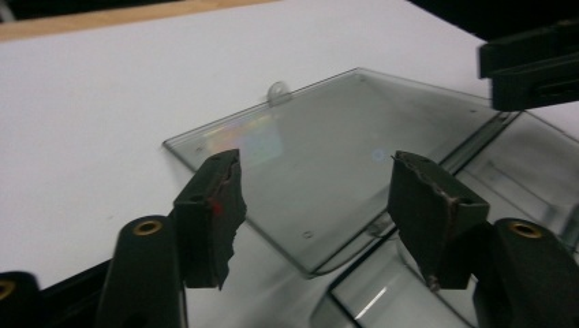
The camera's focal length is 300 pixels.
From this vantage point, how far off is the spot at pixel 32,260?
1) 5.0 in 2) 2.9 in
1) 5.0 in
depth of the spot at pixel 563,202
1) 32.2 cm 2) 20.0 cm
2) 20.0 cm
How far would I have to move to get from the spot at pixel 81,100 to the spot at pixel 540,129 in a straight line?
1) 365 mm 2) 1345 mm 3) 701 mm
1) 365 mm
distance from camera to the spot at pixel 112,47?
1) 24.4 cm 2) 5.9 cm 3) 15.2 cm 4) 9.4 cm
1) 24.4 cm
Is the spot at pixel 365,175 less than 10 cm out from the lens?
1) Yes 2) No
2) No
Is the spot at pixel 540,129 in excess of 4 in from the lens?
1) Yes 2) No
1) Yes
